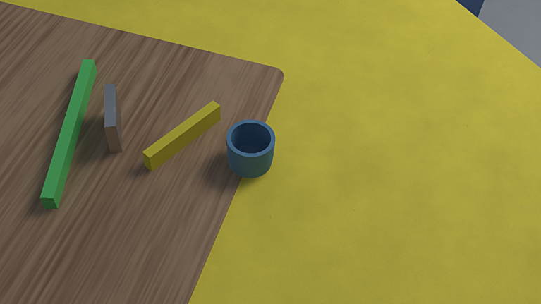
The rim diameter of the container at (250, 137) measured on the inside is 3.4 centimeters.
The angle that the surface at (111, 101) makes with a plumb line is 88°.
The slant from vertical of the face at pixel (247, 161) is 1°.
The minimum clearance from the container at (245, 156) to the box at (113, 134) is 9.3 centimeters.
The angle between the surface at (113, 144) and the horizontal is 90°.
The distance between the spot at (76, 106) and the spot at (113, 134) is 5.9 centimeters.
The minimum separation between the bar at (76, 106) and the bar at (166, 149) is 6.5 centimeters.
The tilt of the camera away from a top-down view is 39°.
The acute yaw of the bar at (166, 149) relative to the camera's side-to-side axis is 48°.
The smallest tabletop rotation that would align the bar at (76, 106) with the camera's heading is 3°.
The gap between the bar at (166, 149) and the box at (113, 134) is 2.6 centimeters.
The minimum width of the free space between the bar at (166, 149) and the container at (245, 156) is 3.2 centimeters.
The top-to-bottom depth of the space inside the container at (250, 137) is 2.8 centimeters.
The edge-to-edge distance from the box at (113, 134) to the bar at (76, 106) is 2.3 centimeters.
